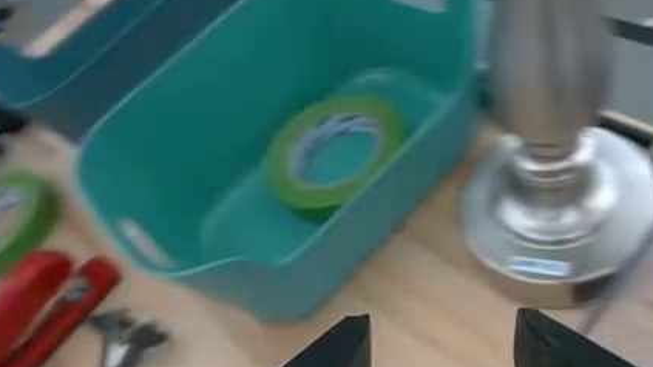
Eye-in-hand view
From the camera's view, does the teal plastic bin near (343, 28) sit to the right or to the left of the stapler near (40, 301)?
Right
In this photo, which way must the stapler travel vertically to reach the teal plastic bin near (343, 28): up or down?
Up
